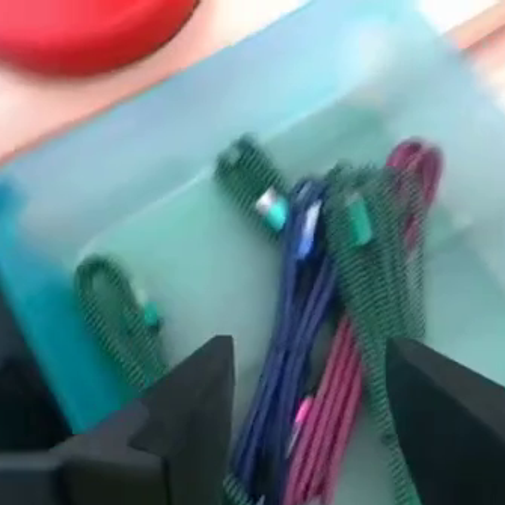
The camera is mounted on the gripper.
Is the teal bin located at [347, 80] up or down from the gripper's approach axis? Up.
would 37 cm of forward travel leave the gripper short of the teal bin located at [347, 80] No.
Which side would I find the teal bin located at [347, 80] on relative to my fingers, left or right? right
